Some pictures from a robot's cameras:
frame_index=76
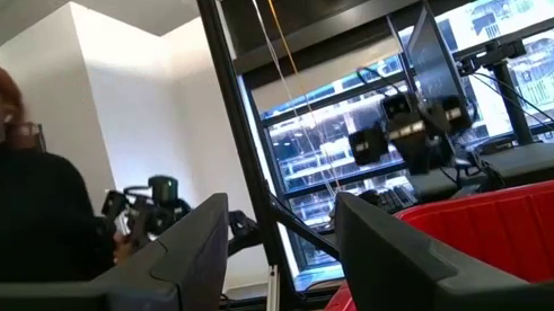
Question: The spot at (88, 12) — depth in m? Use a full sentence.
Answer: The spot at (88, 12) has a depth from the camera of 3.01 m.

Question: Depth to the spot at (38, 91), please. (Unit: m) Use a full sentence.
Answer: In camera coordinates, the spot at (38, 91) has a depth of 2.97 m.

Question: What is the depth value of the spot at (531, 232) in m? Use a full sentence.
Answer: Along the camera's viewing axis, the spot at (531, 232) is 0.46 m out.

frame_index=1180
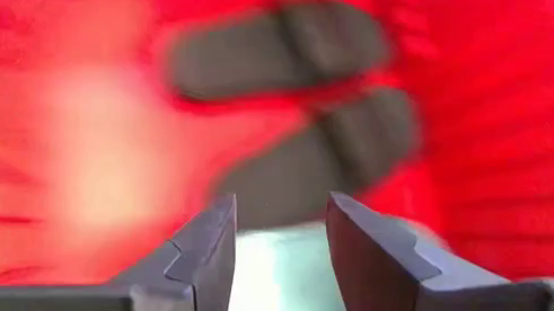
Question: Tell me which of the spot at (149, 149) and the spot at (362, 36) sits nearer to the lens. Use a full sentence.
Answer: Of the spot at (149, 149) and the spot at (362, 36), the shallower in depth is the spot at (149, 149).

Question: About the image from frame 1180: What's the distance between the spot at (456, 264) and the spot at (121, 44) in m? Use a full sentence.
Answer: The vector from the spot at (456, 264) to the spot at (121, 44) has a length of 0.36 m.

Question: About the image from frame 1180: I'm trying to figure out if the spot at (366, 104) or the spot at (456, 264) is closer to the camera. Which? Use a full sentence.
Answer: Depth-wise, of the spot at (366, 104) and the spot at (456, 264), the nearer is the spot at (456, 264).

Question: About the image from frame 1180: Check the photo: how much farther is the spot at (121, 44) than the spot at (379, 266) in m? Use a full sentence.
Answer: The front-to-back separation from the spot at (379, 266) back to the spot at (121, 44) is 0.28 m.

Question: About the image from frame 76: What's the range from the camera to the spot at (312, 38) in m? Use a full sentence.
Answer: The camera sees the spot at (312, 38) at a depth of 3.50 m.

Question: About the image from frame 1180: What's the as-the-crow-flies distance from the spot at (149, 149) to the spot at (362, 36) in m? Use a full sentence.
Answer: The actual distance between the spot at (149, 149) and the spot at (362, 36) is close to 0.28 m.

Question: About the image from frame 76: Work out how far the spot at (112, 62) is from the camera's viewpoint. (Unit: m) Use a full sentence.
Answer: The spot at (112, 62) is at a depth of 3.15 m.

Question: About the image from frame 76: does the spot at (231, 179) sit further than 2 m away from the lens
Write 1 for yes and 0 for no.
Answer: 1

